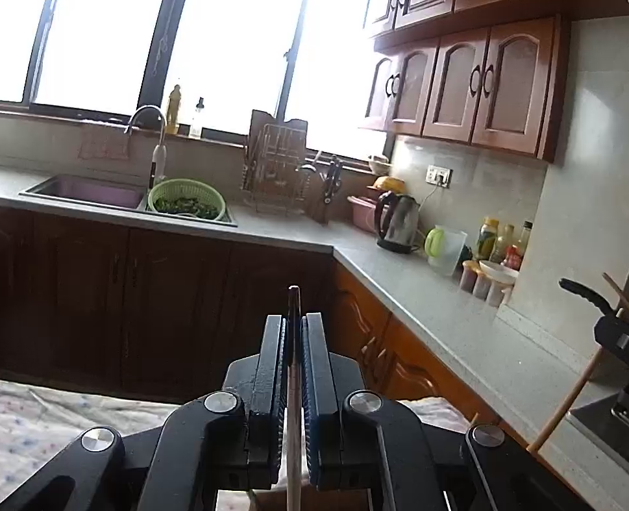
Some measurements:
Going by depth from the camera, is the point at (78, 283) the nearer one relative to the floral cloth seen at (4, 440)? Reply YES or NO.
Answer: NO
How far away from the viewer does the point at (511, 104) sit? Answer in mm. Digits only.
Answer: 1032
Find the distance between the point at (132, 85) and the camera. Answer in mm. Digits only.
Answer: 1707
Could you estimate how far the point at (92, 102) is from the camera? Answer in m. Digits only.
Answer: 1.670
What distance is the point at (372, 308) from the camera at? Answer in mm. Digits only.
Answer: 1156
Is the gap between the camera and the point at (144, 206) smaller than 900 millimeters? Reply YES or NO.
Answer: NO
